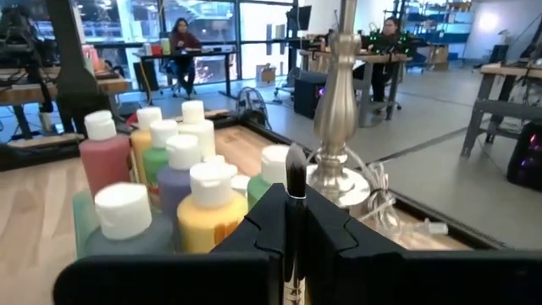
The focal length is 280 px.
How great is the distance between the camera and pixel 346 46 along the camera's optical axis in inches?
13.35

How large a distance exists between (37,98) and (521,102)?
136.61 inches

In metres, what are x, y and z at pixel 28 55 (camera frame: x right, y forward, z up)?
(-1.086, 1.222, 0.424)

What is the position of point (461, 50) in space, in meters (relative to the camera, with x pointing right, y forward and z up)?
(3.656, 5.181, 1.896)

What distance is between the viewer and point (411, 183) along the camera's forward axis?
2.199 m

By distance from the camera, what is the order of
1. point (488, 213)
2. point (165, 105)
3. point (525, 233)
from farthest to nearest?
point (165, 105) > point (488, 213) > point (525, 233)

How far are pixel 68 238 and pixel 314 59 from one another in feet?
13.119

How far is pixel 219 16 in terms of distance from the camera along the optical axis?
4766 millimetres

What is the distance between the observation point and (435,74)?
5.623 metres

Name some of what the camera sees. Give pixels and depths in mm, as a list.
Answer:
- paintbrush (295, 181): 87 mm

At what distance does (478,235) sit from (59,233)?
1.807 feet

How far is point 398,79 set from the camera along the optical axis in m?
3.602

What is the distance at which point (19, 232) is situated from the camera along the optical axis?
1.214 feet

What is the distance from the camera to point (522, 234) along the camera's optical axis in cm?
164.6

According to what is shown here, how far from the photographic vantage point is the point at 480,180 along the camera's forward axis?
2242 millimetres

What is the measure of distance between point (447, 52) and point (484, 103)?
139.05 inches

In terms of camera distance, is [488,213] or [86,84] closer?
[86,84]

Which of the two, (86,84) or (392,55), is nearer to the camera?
(86,84)
